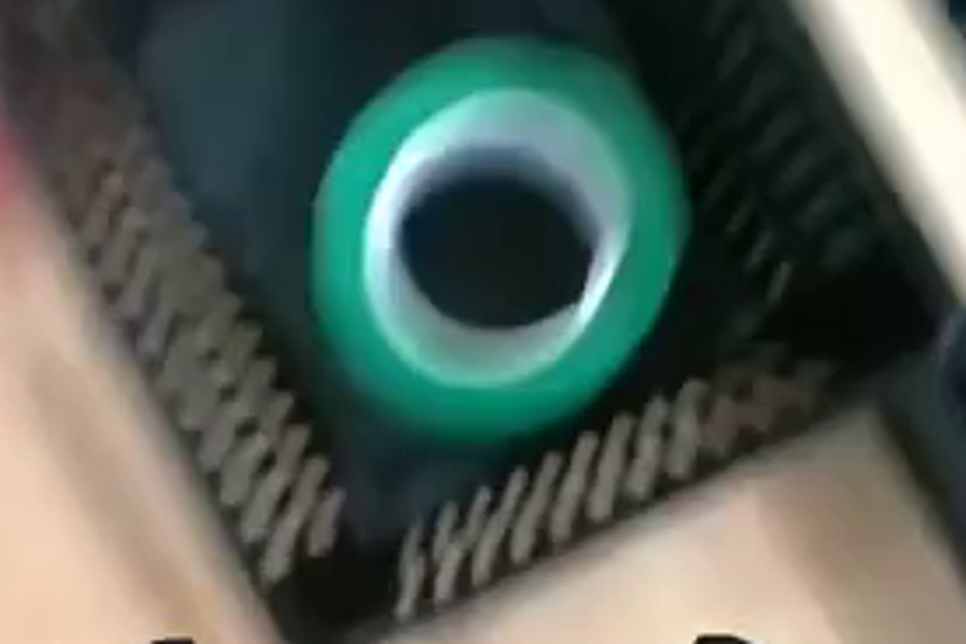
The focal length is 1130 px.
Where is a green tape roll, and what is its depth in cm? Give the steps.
Location: (498, 236)
Opposite edges: (367, 108), (622, 363)
Size in the image = sqrt((622 - 367)^2 + (363 - 108)^2) = 361 px
Real size ≈ 6.3 cm
Depth = focal length * real size / size in the image = 1130 * 6.3 / 361 = 19.7 cm
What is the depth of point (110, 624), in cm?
23.5
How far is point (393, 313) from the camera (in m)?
0.19
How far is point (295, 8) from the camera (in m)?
0.22
